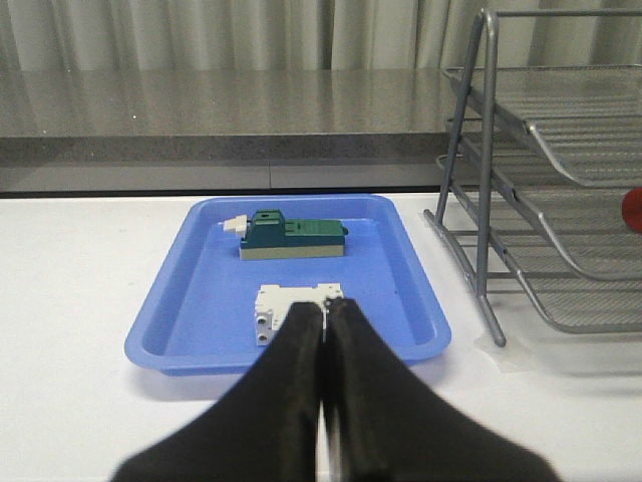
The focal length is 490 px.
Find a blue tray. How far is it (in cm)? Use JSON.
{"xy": [193, 328], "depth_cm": 45.3}
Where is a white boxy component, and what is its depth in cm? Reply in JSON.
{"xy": [275, 298], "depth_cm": 43.2}
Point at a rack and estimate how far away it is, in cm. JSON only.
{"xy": [552, 150], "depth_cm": 36.1}
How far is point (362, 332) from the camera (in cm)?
9.9
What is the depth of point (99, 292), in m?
0.52
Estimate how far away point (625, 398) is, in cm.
37.5
